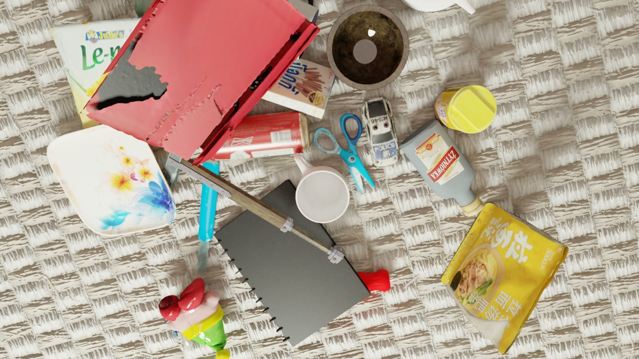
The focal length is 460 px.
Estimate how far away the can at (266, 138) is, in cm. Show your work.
Edge pixels: (213, 156), (309, 146)
Physical span ≈ 15.1 cm
Apparent span = √((309 − 213)² + (156 − 146)²) = 97 px
Depth = focal length × physical span ÷ apparent span = 460 × 15.1 ÷ 97 = 71.6 cm
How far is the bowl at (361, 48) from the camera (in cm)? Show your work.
Edge pixels: (367, 4), (367, 90)
Physical span ≈ 13.0 cm
Apparent span = 90 − 4 = 86 px
Depth = focal length × physical span ÷ apparent span = 460 × 13.0 ÷ 86 = 69.5 cm
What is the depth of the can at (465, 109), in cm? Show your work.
Edge pixels: (434, 109), (497, 109)
Physical span ≈ 9.4 cm
Apparent span = 497 − 434 = 63 px
Depth = focal length × physical span ÷ apparent span = 460 × 9.4 ÷ 63 = 68.6 cm
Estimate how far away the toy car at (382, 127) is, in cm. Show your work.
Edge pixels: (373, 97), (386, 165)
Physical span ≈ 11.0 cm
Apparent span = √((386 − 373)² + (165 − 97)²) = 69 px
Depth = focal length × physical span ÷ apparent span = 460 × 11.0 ÷ 69 = 73.3 cm
